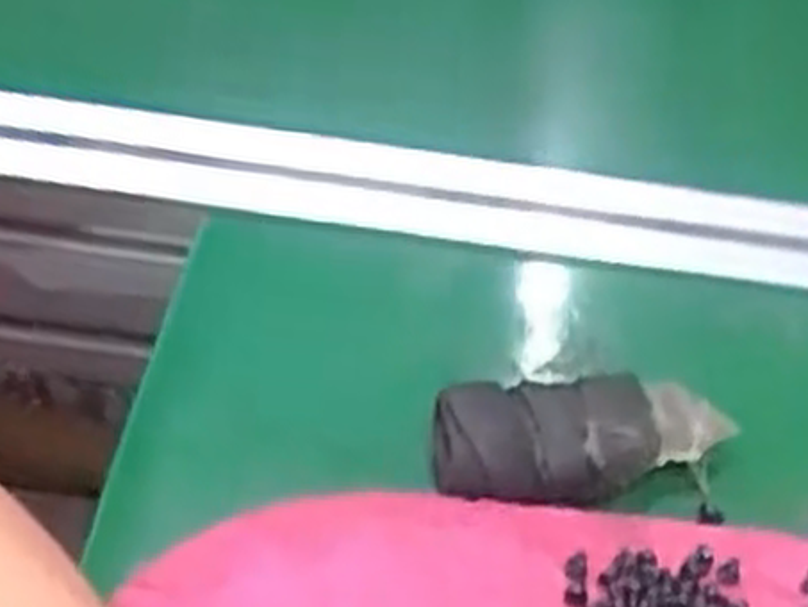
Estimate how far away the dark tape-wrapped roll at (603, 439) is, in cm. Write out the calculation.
Opposite edges: (433, 432), (738, 432)
Actual size ≈ 7.2 cm
Apparent size = 738 - 433 = 305 px
Focal length ≈ 1400 px
Distance = focal length · actual size / apparent size = 1400 · 7.2 / 305 = 33.0 cm
